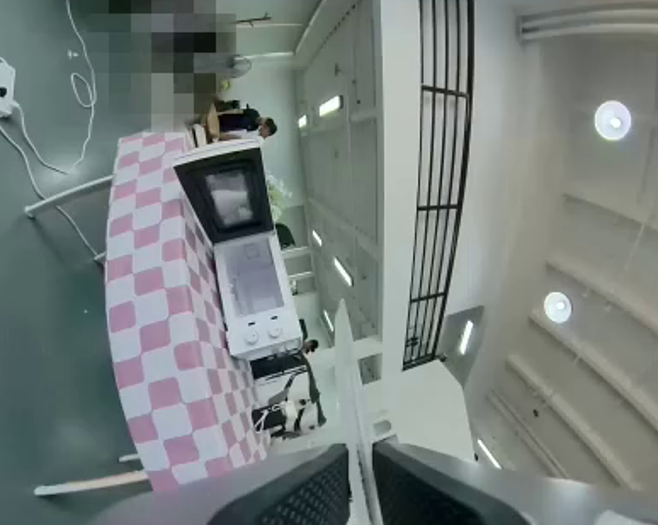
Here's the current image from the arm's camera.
the plate at <366, 462> / pixel <539, 203> distance: 4.78m.
pixel <397, 361> / pixel <526, 107> distance: 4.32m.
pixel <400, 116> / pixel <400, 124> distance: 0.09m.
pixel <592, 354> / pixel <147, 389> distance: 5.17m.
the plate at <366, 462> distance from viewpoint: 0.09m.
